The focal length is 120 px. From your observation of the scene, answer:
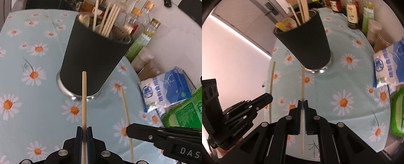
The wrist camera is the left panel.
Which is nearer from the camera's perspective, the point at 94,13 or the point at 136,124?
the point at 136,124

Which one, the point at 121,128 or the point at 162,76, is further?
the point at 162,76

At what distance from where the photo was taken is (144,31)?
387 millimetres

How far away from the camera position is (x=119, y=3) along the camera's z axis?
44.8cm

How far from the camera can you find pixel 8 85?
0.211 meters

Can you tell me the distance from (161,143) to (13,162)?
0.229 metres

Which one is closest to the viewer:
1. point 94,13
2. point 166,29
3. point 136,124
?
point 136,124

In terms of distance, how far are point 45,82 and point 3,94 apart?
4.18 inches

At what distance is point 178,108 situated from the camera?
31.9 cm

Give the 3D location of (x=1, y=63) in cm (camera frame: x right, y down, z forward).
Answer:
(-26.1, -6.4, 23.3)

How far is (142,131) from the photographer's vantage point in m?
0.131

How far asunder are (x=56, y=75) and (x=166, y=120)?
370mm

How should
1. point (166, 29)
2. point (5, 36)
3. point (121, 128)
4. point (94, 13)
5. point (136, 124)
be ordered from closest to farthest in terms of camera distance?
point (136, 124), point (94, 13), point (121, 128), point (5, 36), point (166, 29)

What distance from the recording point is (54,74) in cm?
28.2

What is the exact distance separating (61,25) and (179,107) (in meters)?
0.547

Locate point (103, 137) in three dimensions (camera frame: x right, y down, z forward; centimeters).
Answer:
(0.8, 11.9, 23.4)

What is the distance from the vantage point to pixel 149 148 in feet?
0.871

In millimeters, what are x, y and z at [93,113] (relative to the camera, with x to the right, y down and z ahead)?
(-16, 71, 261)

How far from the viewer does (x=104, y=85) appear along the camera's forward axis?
1.079 feet

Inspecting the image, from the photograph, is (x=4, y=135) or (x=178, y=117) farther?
(x=178, y=117)

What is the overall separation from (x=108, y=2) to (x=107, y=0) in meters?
0.012

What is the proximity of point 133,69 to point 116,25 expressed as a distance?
0.768 feet

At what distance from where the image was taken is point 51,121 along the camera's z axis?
209 millimetres
